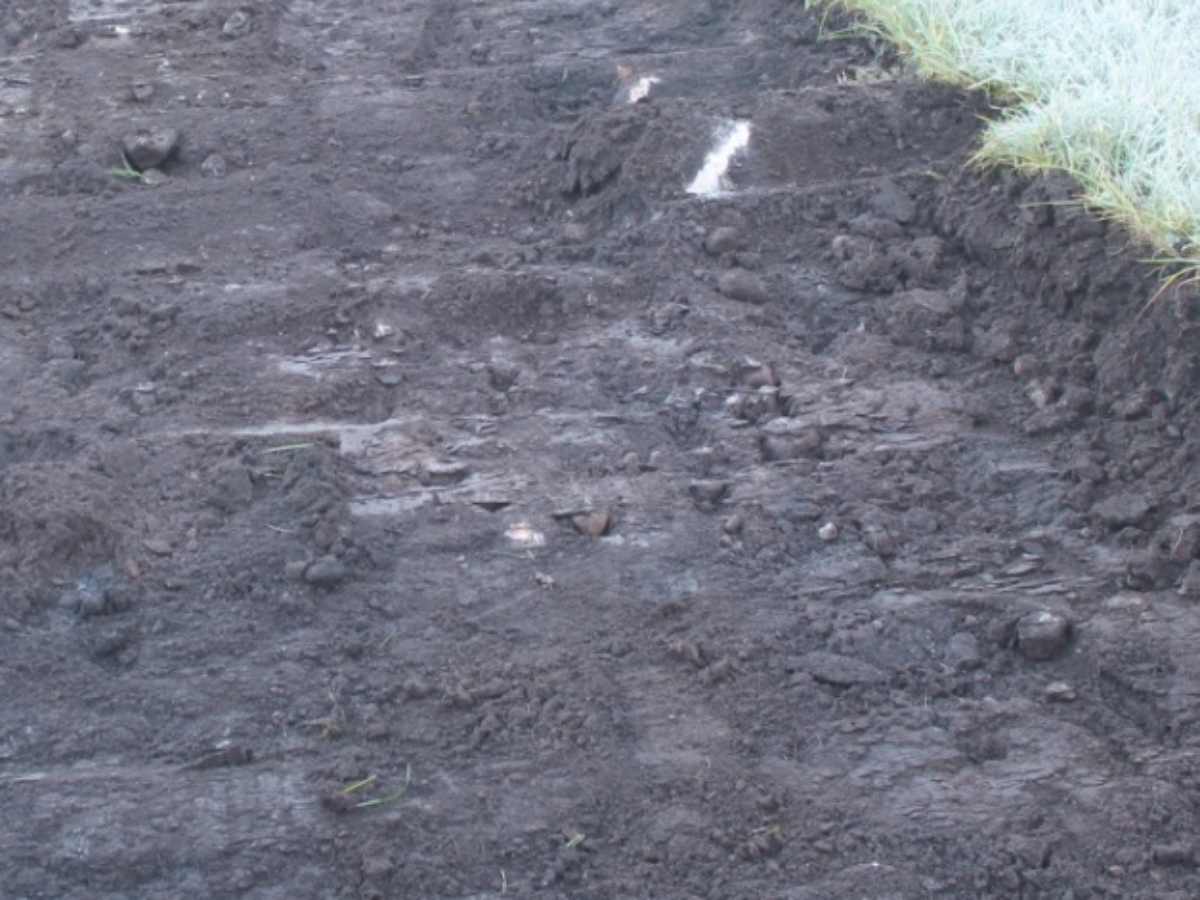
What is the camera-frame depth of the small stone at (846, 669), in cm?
268.8
